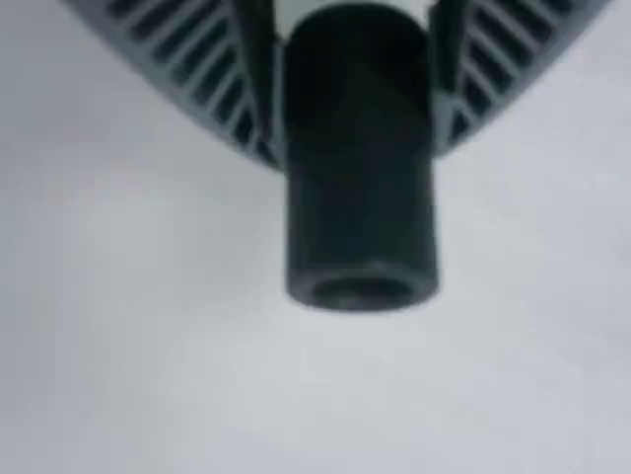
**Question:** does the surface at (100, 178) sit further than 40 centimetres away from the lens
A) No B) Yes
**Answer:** A)

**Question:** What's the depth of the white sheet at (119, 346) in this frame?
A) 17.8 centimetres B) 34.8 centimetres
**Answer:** A)

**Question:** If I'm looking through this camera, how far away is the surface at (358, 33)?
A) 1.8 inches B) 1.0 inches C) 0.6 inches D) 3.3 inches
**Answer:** D)

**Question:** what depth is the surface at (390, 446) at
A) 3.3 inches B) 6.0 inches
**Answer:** B)

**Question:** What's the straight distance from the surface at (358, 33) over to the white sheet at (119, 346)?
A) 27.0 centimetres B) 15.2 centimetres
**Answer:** B)

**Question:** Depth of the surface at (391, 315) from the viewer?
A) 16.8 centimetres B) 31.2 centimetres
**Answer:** A)

